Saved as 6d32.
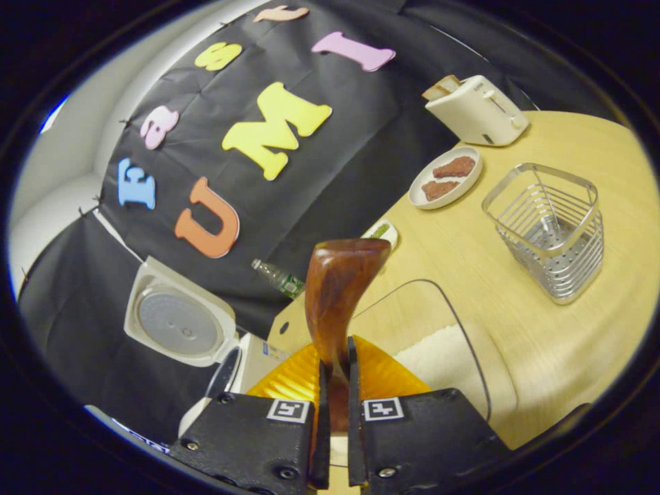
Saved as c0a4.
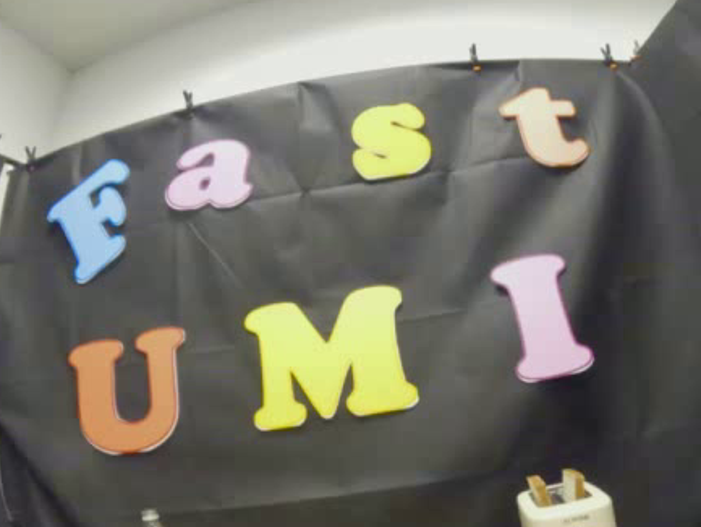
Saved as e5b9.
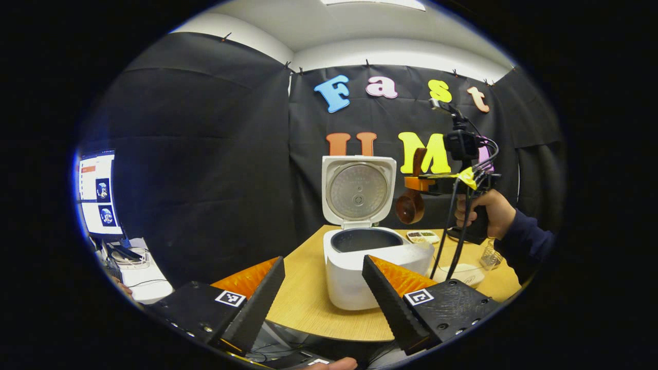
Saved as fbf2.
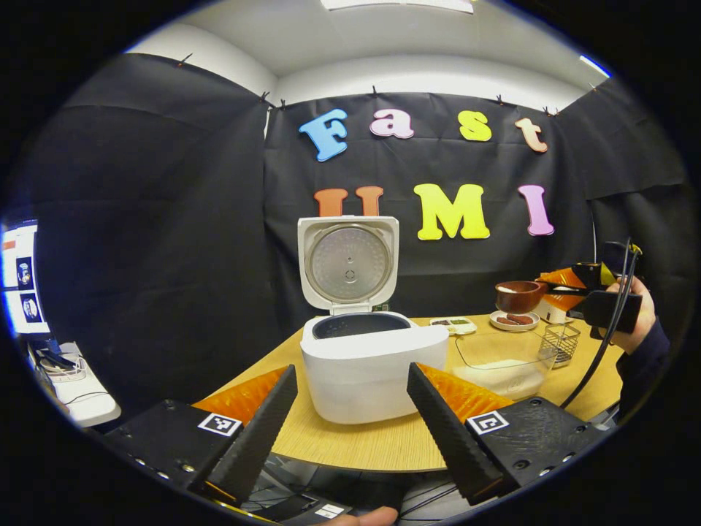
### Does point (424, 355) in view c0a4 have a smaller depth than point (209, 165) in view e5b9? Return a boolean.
False

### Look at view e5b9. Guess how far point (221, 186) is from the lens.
Approximately 0.674 m

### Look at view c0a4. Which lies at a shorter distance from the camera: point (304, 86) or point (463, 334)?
Point (463, 334)

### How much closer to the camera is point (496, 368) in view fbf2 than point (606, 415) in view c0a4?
0.594 m

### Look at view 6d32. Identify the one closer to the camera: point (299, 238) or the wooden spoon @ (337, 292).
The wooden spoon @ (337, 292)

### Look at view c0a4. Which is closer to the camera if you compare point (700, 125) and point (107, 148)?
Point (700, 125)

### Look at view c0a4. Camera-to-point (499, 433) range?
Approximately 0.988 m

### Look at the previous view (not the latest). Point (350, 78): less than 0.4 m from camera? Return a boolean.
False

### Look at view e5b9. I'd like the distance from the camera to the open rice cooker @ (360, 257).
Approximately 0.257 m

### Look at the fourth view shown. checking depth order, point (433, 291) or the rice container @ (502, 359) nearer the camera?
The rice container @ (502, 359)

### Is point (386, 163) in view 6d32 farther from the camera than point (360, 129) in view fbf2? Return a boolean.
False

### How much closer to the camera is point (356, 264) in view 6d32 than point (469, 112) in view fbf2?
0.806 m

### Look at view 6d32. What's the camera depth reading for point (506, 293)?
Approximately 0.188 m

